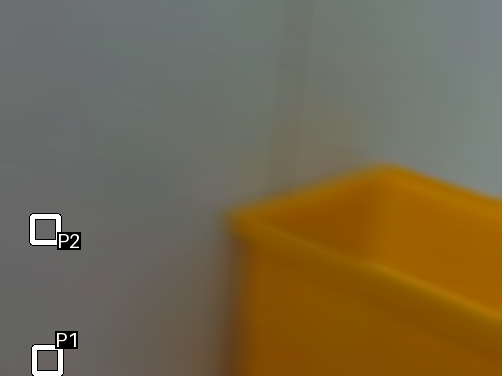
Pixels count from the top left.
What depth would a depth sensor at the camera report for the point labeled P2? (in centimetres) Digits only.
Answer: 40.7
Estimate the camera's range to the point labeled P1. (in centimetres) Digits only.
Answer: 43.1
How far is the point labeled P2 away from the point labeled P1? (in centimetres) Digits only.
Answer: 6.0
